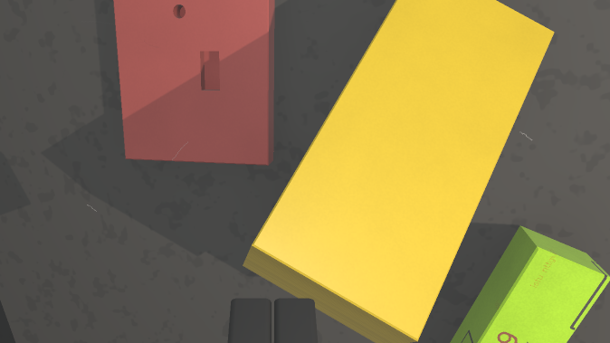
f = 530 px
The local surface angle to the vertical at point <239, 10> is 90 deg.
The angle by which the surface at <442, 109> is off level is 39 deg.
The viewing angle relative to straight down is 14 deg.
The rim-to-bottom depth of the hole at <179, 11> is 0.8 centimeters.
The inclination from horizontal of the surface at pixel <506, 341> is 0 deg.
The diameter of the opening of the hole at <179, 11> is 0.6 centimeters.
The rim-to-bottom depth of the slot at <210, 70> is 0.5 centimeters.
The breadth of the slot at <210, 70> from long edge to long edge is 0.9 centimeters.
